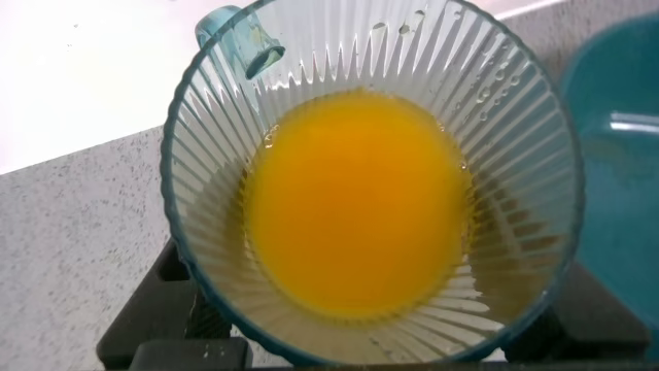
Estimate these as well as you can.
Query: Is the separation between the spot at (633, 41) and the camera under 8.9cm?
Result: No.
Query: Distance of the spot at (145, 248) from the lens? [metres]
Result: Maybe 0.330m.
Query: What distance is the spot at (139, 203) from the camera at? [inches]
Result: Depth: 13.8in.
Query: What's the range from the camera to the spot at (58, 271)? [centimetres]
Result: Depth: 34.5cm.
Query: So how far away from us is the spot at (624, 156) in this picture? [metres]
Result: 0.252m or so.
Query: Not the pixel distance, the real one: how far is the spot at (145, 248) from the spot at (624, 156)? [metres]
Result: 0.423m
